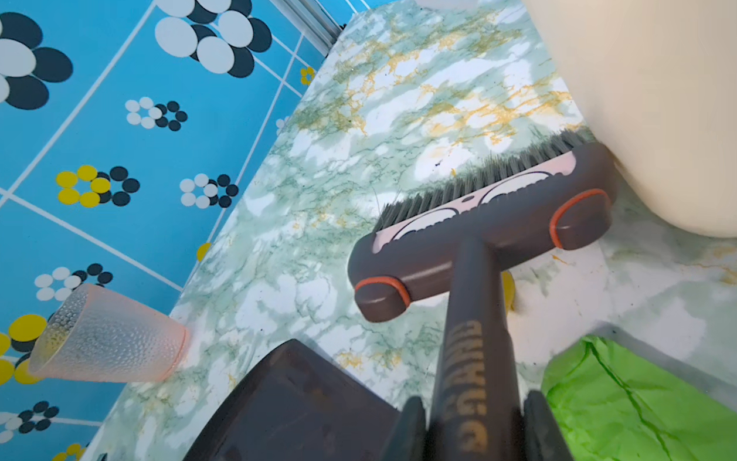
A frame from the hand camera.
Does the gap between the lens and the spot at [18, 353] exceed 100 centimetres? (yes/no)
no
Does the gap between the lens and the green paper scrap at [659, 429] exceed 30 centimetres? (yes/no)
no
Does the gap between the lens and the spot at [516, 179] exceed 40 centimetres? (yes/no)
no
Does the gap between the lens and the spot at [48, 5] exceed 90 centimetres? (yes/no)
no
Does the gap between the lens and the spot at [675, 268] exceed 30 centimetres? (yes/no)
no
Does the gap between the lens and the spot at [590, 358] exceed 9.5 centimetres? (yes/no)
yes
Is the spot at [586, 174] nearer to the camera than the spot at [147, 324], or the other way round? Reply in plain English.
Comparing the spot at [147, 324] and the spot at [586, 174], the smaller distance from the camera belongs to the spot at [586, 174].
